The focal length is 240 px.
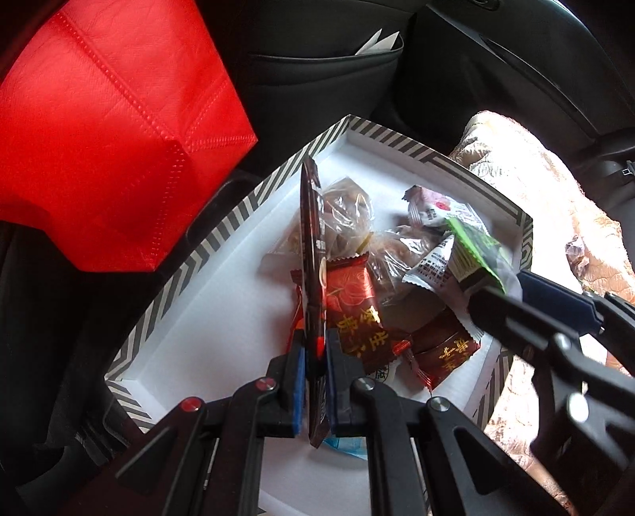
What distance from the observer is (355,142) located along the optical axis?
0.757ft

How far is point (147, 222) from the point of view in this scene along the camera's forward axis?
12.4 centimetres

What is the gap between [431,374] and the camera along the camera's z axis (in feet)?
0.429

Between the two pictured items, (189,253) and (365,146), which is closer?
(189,253)

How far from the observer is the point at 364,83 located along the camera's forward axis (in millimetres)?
257

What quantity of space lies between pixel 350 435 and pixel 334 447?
0.251 feet

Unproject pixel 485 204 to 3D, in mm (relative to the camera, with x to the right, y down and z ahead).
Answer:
(172, -68, 191)

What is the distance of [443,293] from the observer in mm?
127

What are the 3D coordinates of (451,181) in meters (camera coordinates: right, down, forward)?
(0.137, -0.089, 0.200)

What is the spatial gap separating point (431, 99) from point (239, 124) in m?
0.622

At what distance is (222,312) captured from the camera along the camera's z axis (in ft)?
0.542

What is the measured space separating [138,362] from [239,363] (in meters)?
0.081

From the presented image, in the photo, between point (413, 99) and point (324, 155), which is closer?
point (324, 155)

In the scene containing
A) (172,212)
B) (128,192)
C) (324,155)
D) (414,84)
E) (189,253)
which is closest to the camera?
(128,192)

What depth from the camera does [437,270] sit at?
0.128m

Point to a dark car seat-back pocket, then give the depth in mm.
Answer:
[326, 71], 177 mm

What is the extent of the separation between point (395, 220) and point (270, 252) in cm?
10.8

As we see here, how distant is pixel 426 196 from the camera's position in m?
0.169

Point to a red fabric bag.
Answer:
(106, 131)
